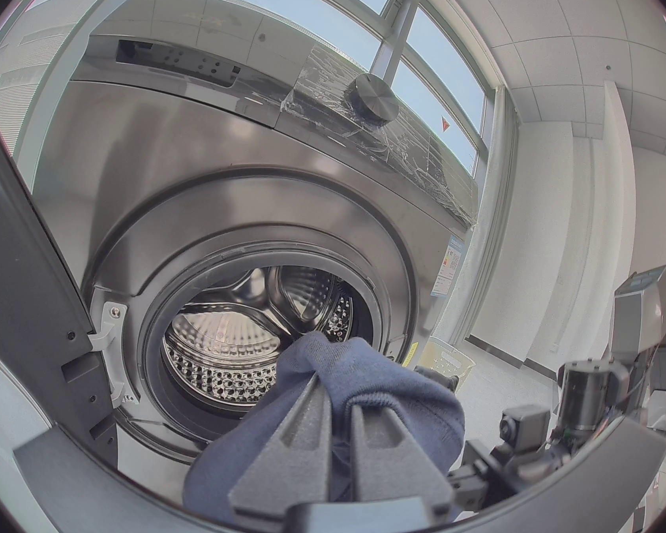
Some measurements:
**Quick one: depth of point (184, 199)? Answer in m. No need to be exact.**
0.14

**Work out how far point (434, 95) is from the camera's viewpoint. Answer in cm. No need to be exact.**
116

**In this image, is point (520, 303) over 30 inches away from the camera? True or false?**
true

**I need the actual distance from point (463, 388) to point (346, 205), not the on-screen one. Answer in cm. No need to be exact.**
150

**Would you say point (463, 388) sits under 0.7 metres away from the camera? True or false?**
false

